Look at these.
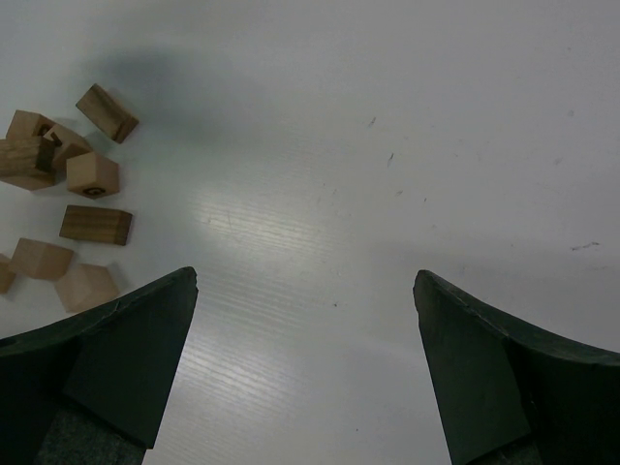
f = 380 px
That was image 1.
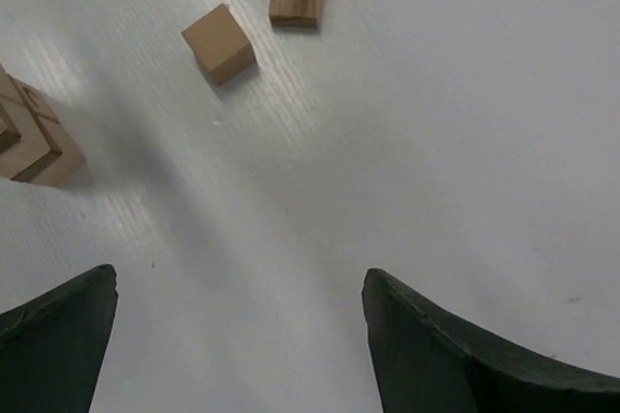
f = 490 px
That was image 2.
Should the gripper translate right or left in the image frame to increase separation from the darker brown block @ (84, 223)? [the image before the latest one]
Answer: right
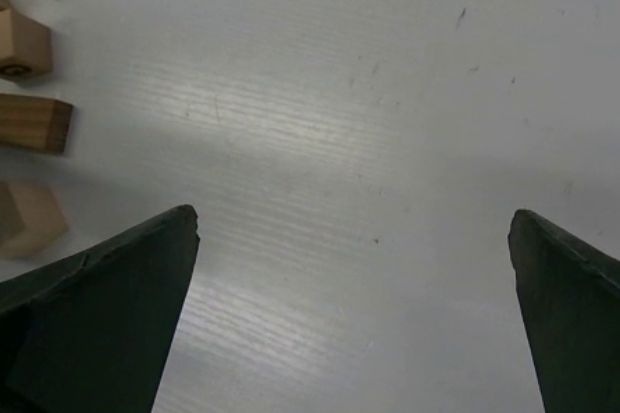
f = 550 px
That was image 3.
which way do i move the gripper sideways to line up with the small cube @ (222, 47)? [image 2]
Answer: left
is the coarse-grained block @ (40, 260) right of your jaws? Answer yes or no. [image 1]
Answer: no
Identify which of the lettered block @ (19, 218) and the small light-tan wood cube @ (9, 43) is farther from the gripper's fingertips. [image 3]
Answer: the small light-tan wood cube
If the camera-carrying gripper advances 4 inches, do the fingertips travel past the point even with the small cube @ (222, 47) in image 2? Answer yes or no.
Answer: no
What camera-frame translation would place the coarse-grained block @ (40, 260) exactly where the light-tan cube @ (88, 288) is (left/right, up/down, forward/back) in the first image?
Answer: right: 2.0 inches, then down: 0.8 inches, then back: 0.7 inches
